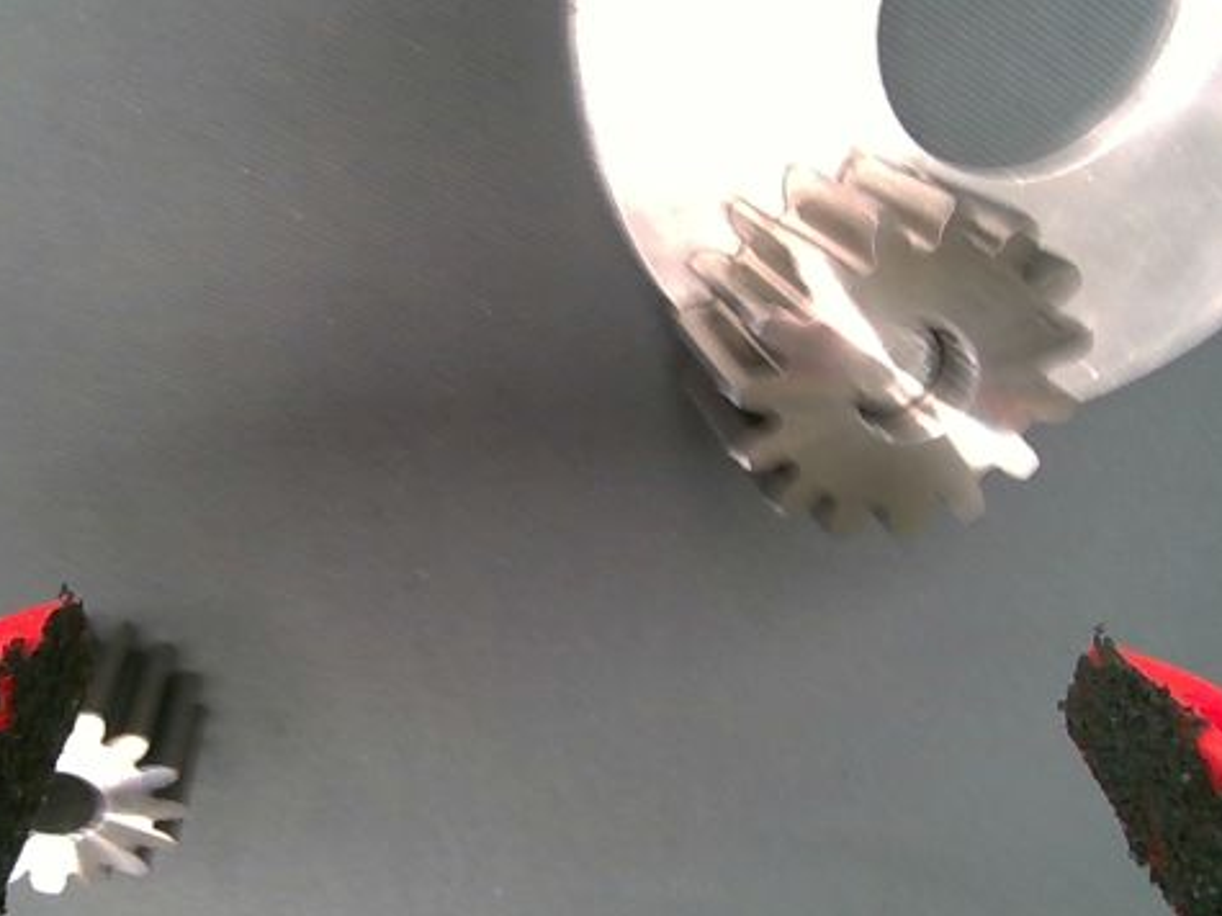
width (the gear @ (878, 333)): 5.4 cm
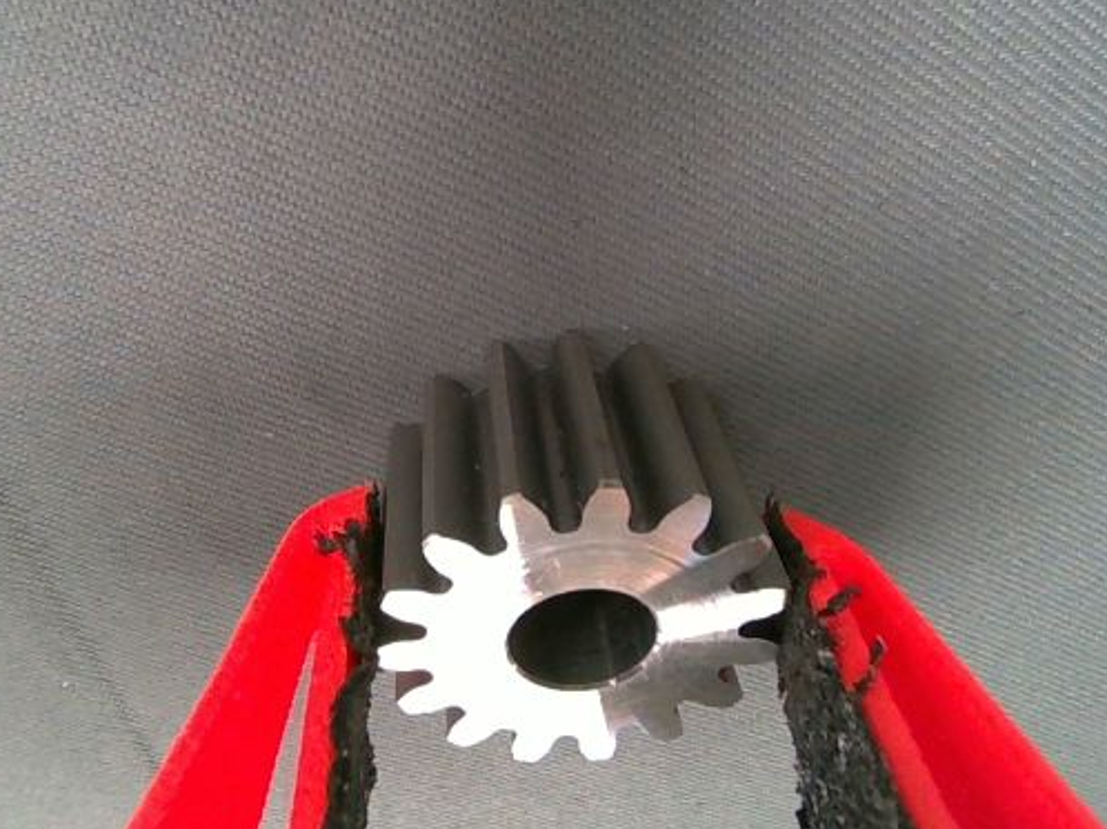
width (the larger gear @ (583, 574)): 3.6 cm
